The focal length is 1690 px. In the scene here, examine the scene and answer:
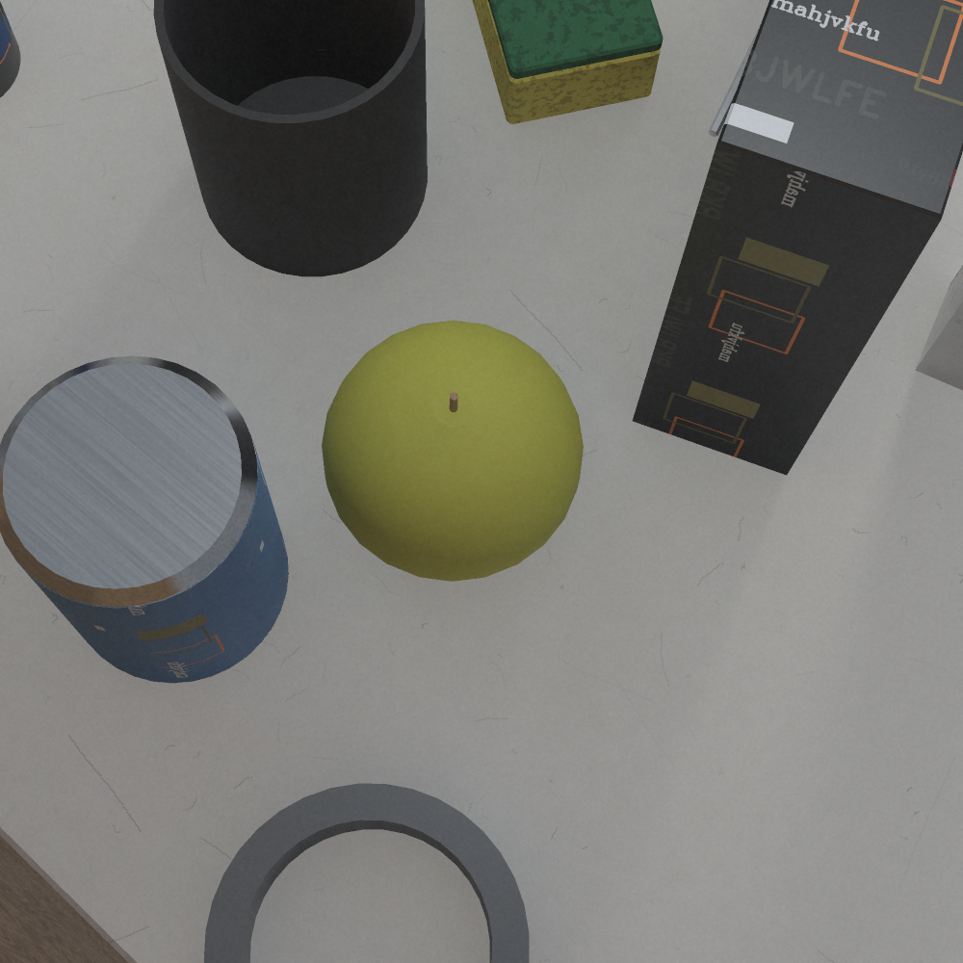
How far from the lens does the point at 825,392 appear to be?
51.8cm

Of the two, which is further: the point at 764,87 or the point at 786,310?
the point at 786,310

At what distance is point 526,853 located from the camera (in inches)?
21.56

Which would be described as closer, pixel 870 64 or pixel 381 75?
pixel 870 64

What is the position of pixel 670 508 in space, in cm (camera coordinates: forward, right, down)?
(58.6, 6.5, 0.9)

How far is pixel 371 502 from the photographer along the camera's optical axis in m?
0.520

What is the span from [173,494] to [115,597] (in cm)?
3.2

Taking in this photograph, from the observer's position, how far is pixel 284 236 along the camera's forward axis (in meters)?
0.582

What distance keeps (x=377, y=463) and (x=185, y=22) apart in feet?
0.533

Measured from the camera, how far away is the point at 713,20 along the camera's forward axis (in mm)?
649

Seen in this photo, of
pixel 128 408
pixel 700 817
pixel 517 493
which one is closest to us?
pixel 128 408

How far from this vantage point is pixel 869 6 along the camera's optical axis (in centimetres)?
42.5

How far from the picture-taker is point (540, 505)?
1.717 ft

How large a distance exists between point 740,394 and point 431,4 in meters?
0.213

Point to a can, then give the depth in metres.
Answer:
[144, 516], 0.466 metres

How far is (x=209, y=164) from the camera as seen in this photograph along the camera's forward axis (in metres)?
0.557

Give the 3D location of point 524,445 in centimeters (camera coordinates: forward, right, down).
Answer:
(51.6, 1.3, -1.1)

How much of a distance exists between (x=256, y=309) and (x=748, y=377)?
18.4 cm
